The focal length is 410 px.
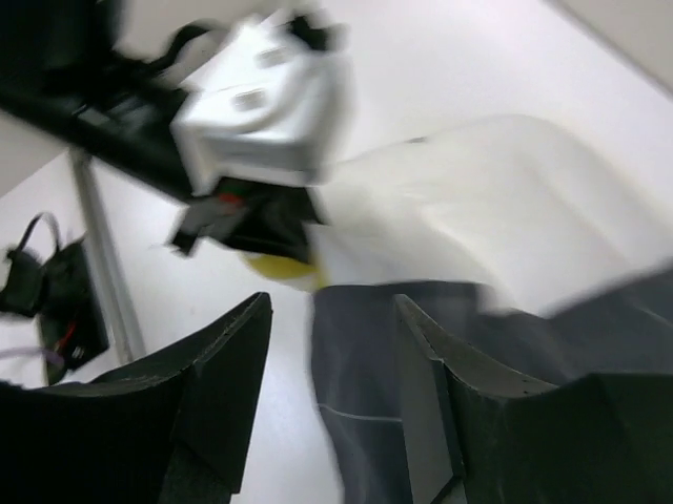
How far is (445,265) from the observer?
0.456 metres

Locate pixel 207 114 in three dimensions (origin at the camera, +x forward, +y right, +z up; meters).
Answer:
(0.150, -0.050, 0.049)

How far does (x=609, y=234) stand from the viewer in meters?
0.419

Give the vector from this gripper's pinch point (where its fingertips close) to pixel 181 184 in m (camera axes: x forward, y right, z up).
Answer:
(0.048, -0.073, 0.050)

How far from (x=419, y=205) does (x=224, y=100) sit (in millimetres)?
370

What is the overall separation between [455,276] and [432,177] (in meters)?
0.128

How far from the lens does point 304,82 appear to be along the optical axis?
138 millimetres

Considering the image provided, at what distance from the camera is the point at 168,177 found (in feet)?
0.641

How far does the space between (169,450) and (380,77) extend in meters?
0.580

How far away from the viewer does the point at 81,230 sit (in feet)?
2.143

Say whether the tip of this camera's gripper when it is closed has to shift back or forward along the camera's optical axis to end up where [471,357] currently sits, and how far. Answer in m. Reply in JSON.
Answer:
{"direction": "back", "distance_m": 0.062}

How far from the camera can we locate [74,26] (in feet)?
0.509

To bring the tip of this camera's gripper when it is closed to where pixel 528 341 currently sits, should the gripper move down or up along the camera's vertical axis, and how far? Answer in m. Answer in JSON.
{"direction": "down", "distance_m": 0.064}

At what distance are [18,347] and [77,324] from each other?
0.118 metres

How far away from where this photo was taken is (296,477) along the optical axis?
0.440m

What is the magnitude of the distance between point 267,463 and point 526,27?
2.029 feet

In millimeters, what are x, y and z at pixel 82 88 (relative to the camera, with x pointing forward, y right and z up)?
(179, -115, 70)

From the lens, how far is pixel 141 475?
63 mm

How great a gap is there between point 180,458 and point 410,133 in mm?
505

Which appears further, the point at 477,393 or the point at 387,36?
the point at 387,36

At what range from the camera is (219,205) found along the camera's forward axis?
191mm

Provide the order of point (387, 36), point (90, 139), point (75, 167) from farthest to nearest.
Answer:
1. point (75, 167)
2. point (387, 36)
3. point (90, 139)

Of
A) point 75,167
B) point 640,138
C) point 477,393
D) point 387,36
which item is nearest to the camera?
point 477,393

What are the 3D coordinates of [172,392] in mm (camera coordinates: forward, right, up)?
(68, -29, -24)

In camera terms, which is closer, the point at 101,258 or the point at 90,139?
the point at 90,139

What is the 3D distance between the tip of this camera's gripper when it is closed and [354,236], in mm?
356

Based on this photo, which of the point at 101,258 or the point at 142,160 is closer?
the point at 142,160
